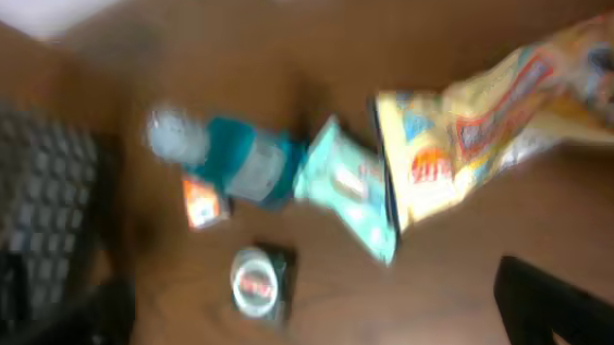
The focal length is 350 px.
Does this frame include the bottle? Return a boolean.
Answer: true
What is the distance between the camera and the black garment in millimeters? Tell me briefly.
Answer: There isn't a black garment in this view.
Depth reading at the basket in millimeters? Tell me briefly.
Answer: I can't find the basket in this picture.
